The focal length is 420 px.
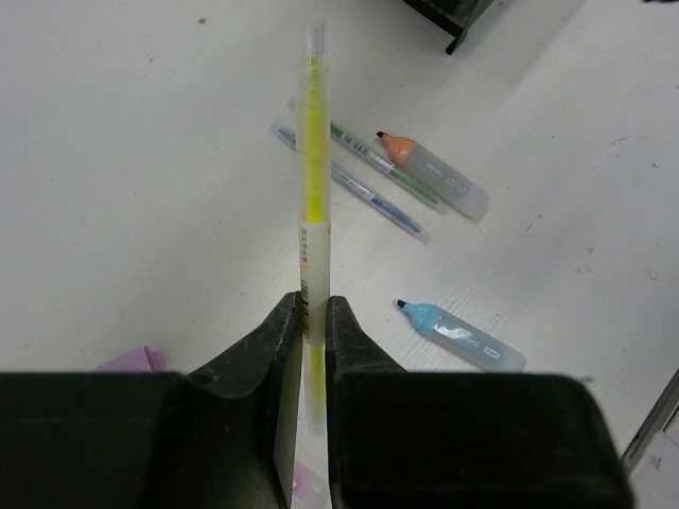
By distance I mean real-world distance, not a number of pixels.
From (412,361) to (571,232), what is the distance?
169mm

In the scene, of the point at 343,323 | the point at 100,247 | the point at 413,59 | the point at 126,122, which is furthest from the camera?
the point at 413,59

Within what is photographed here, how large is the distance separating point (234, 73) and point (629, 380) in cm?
39.9

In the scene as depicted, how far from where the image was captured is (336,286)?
31.9cm

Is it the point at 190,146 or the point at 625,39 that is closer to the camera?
the point at 190,146

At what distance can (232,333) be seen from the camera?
0.308 meters

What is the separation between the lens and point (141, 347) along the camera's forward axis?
11.82 inches

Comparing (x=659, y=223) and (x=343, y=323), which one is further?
(x=659, y=223)

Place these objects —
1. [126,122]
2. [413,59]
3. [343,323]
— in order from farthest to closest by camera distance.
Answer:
[413,59] > [126,122] > [343,323]

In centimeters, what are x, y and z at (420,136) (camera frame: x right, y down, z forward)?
(7.4, -10.2, 34.7)

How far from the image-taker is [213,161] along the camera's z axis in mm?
333

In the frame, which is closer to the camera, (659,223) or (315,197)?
(315,197)

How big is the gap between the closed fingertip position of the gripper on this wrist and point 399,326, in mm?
179

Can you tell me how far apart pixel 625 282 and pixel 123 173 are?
41.0 centimetres

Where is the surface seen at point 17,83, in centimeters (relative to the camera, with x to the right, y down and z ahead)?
(-25.6, -14.3, 33.6)

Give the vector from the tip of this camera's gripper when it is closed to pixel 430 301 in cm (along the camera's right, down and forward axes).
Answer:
(8.1, 1.7, 17.1)

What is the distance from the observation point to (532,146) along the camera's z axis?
35.0cm

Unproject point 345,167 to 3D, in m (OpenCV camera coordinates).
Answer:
(0.011, -0.074, 0.338)

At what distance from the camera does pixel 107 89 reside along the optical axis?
1.113 feet

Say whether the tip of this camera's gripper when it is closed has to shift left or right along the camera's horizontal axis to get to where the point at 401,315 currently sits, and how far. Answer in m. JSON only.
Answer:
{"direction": "right", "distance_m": 0.059}

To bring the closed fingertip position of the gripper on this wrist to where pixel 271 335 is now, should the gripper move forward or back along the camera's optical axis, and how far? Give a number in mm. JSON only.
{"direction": "back", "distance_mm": 47}

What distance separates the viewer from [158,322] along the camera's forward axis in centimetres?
30.7

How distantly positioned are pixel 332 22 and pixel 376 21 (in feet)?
0.127

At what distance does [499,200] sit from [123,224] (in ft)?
0.980

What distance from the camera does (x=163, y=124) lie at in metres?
0.336

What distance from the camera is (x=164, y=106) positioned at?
1.113ft

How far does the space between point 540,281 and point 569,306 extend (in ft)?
0.097
